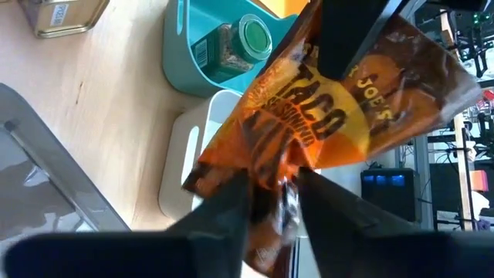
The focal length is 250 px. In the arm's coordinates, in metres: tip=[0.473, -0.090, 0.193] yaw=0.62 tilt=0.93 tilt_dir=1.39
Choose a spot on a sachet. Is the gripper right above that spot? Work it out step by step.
Sachet: at (324, 127)
Spot straight below the gripper: (270, 181)
Gap right in the picture ≈ 0.011 m
Gap up in the picture ≈ 0.022 m
Picture right, in the arm's axes = (cos(yaw), sin(yaw)) = (cos(0.62), sin(0.62)) = (0.814, 0.581)
Picture up, in the arm's axes = (-sin(yaw), cos(yaw)) = (-0.581, 0.814)
Move = gap right · picture right + gap up · picture up = 0.011 · (0.814, 0.581) + 0.022 · (-0.581, 0.814) = (-0.004, 0.024) m
Target = tip + move = (0.473, -0.090) + (-0.004, 0.024) = (0.469, -0.066) m
Distance to move = √((-0.004)² + 0.024²) = 0.024 m
Lined up (within 0.02 m)? 0.024 ≥ 0.02, so no
